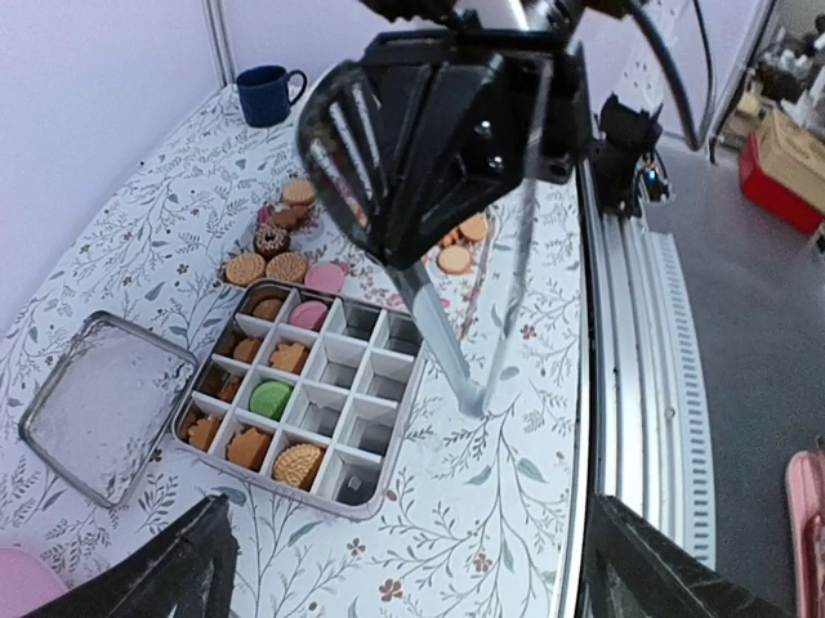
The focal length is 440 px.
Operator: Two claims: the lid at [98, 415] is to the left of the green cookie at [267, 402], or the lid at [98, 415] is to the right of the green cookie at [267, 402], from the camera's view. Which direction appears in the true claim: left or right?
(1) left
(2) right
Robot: 1
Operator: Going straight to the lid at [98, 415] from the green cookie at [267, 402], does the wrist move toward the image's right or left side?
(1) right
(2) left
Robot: 2
